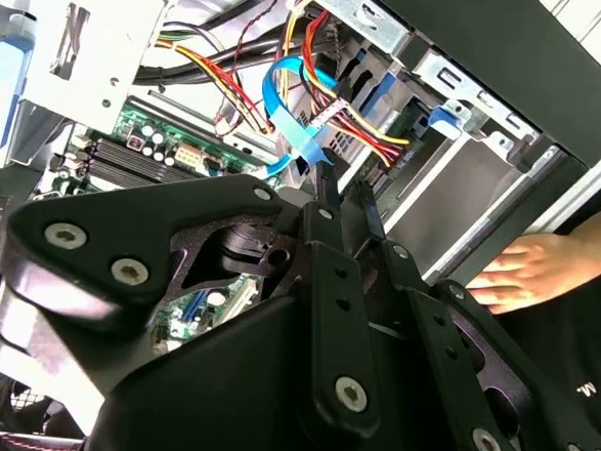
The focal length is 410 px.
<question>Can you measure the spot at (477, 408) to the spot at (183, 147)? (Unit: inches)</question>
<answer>11.8 inches.</answer>
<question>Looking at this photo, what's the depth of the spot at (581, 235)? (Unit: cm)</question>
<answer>49.1 centimetres.</answer>
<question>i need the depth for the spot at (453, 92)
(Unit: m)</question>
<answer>0.181 metres.</answer>
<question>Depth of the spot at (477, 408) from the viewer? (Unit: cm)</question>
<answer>7.4 centimetres.</answer>
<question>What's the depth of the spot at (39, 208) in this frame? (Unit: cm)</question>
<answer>7.2 centimetres.</answer>
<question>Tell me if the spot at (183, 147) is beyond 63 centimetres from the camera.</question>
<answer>No.</answer>
